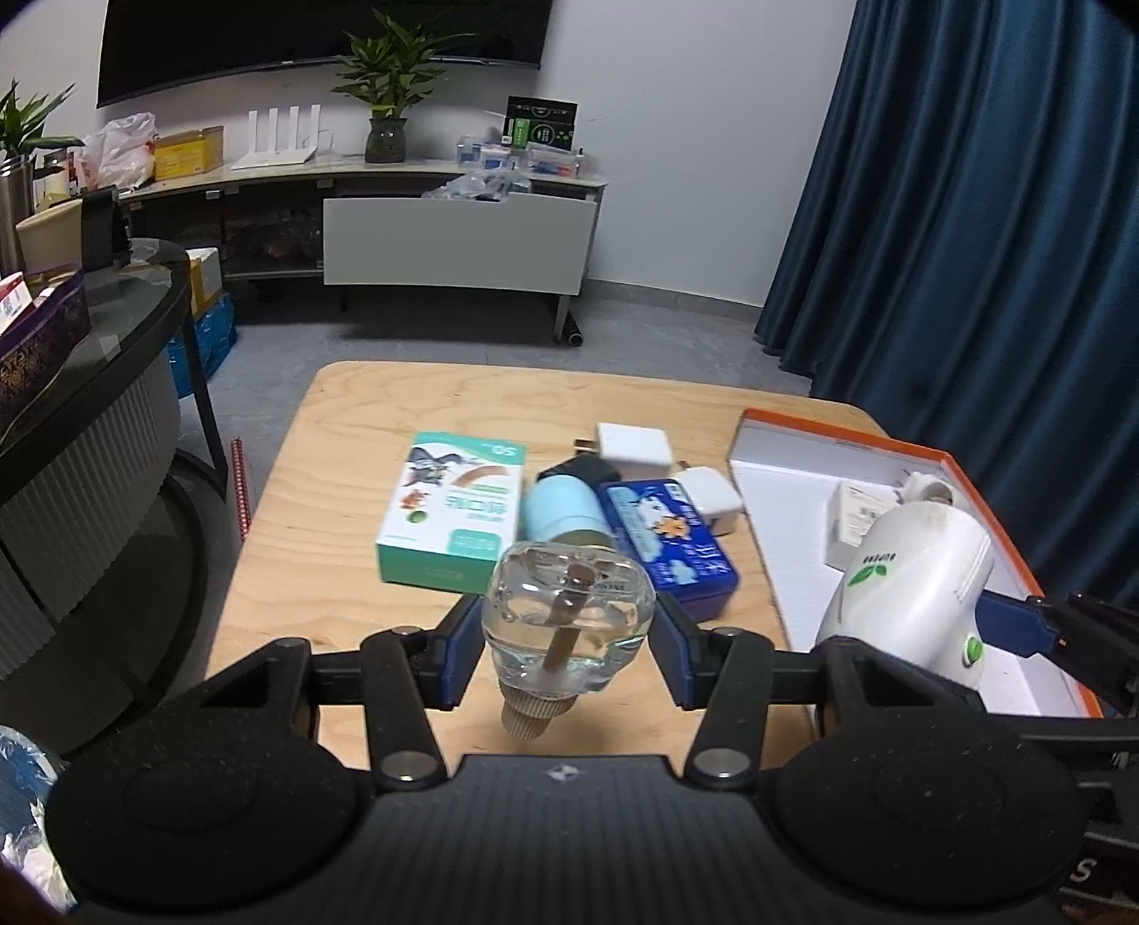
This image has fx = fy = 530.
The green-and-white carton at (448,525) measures 67 millimetres across.
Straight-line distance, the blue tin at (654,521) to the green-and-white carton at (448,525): 110 millimetres.
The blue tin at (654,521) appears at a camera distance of 289 millimetres.
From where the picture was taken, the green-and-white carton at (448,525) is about 262 millimetres away.
